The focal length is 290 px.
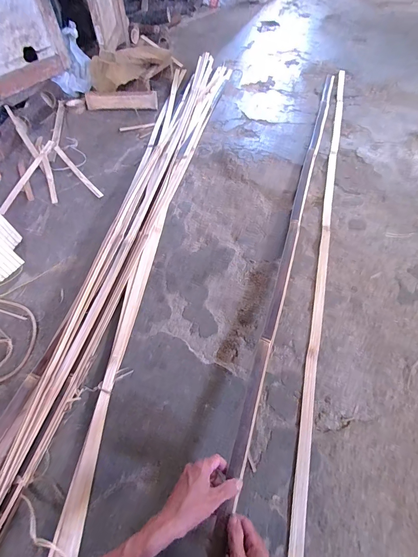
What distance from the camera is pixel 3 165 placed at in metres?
1.10

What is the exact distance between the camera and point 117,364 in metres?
0.66

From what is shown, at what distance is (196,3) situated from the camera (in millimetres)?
2054

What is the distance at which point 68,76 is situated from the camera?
1305 mm

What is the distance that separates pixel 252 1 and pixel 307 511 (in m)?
2.90

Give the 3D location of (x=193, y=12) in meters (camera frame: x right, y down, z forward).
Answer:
(-0.105, -1.806, 1.970)

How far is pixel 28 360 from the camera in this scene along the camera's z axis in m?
0.67

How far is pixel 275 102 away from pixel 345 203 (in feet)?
2.34

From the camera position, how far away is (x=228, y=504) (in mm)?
461

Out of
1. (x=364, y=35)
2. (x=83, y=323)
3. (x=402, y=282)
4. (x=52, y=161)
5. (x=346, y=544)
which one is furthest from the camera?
(x=364, y=35)

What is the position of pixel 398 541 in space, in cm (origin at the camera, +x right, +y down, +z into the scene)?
(32.2, 44.7, 49.4)

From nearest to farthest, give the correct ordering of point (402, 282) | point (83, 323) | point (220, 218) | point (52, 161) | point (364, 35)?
1. point (83, 323)
2. point (402, 282)
3. point (220, 218)
4. point (52, 161)
5. point (364, 35)

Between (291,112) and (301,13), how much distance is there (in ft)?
4.73

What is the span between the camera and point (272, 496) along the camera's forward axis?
52.7 cm

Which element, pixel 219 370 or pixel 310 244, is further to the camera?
pixel 310 244

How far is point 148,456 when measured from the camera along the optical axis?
569 mm

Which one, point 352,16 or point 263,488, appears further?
point 352,16

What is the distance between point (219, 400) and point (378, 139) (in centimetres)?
117.4

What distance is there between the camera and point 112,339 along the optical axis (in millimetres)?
704

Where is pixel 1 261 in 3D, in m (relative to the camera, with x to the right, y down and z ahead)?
(-0.574, -0.048, 0.803)

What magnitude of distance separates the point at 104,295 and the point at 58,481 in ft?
1.26

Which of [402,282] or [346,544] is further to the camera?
[402,282]

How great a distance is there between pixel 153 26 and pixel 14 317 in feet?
6.21
